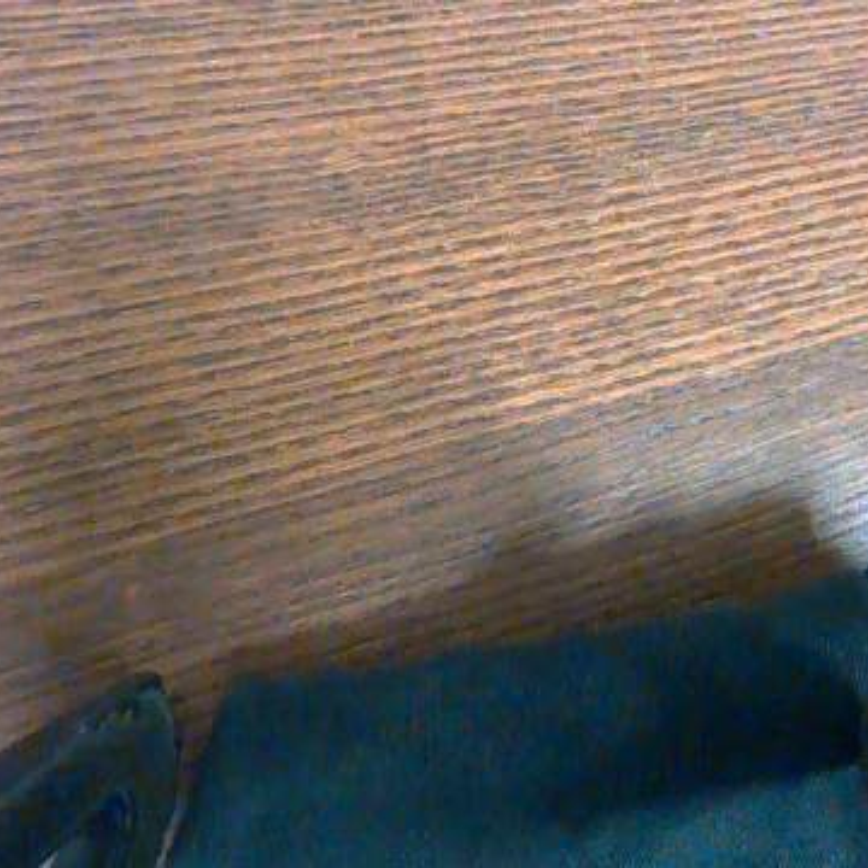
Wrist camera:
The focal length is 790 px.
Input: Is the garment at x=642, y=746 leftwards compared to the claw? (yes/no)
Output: No.
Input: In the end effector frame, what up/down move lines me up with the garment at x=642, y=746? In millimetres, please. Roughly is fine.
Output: Down by 9 millimetres.
